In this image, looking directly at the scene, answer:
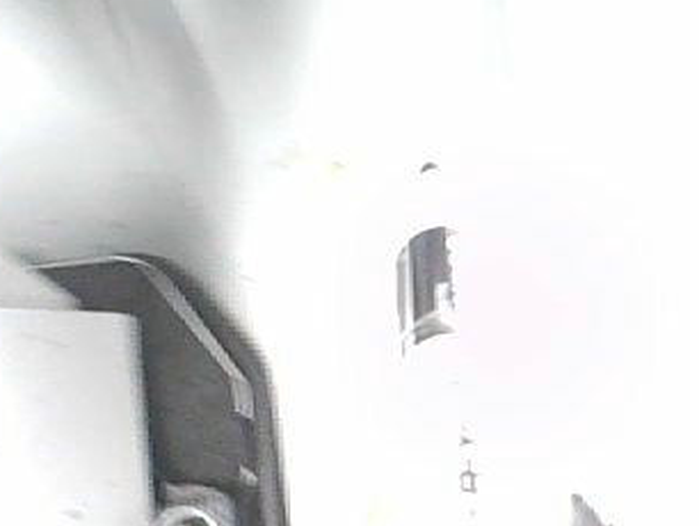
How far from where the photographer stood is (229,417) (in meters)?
0.876

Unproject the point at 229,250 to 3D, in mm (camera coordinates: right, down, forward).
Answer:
(-97, -10, 941)

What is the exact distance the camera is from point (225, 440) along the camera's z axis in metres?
0.872

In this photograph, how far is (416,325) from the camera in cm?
14.7

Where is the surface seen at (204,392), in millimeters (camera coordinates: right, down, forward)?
(-111, 100, 880)

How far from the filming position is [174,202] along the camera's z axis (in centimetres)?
99.8

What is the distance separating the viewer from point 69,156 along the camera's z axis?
997 mm

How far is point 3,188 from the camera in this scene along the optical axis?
0.996m

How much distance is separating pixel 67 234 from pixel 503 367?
912 mm

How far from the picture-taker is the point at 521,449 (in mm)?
128

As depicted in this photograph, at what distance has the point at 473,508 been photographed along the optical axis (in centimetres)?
11.6

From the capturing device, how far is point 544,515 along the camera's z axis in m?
0.115

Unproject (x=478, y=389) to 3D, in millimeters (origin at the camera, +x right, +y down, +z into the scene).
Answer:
(16, 16, 138)
